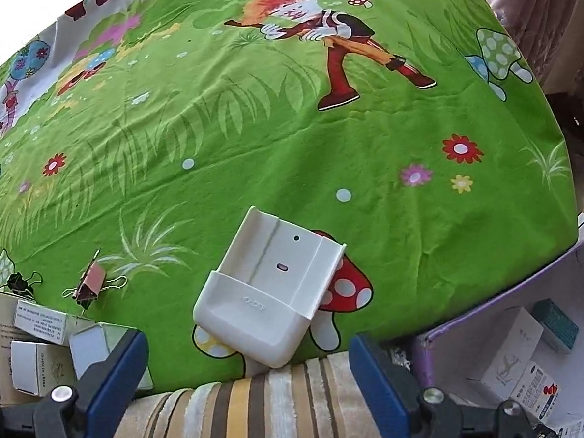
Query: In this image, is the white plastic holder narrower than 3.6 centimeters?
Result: Nope.
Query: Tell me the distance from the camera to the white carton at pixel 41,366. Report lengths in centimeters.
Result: Approximately 16.6 centimeters.
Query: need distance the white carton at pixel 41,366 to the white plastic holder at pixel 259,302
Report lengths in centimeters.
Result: Approximately 16.4 centimeters.
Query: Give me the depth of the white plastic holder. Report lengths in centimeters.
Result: Approximately 15.9 centimeters.
